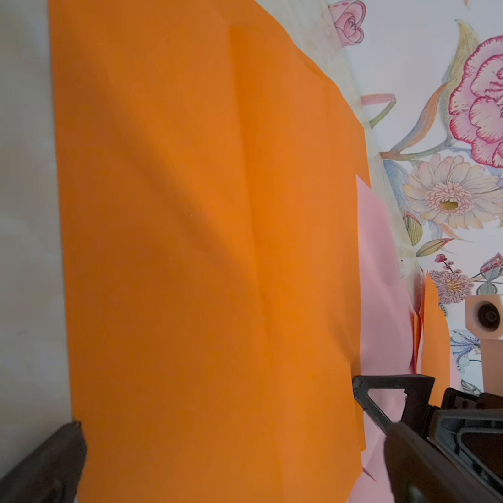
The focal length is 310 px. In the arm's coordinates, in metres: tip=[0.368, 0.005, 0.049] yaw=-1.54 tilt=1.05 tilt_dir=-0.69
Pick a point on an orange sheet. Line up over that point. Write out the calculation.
Orange sheet: pixel (212, 153)
Where the gripper would land: (160, 423)
Offset right in the picture ≈ 0.022 m
Offset up in the picture ≈ 0.118 m
Picture right, in the arm's axes = (cos(yaw), sin(yaw)) = (cos(-1.54), sin(-1.54)) = (0.031, -1.000)
Picture up, in the arm's axes = (-sin(yaw), cos(yaw)) = (1.000, 0.031)
Move = offset right * picture right + offset up * picture up = 0.022 * (0.031, -1.000) + 0.118 * (1.000, 0.031) = (0.119, -0.018) m
New position = tip + move = (0.368, 0.005) + (0.119, -0.018) = (0.487, -0.013) m
Length of the move = sqrt(0.119^2 + (-0.018)^2) = 0.120 m
Lined up before the move (within 0.02 m)? 0.120 >= 0.02, so no
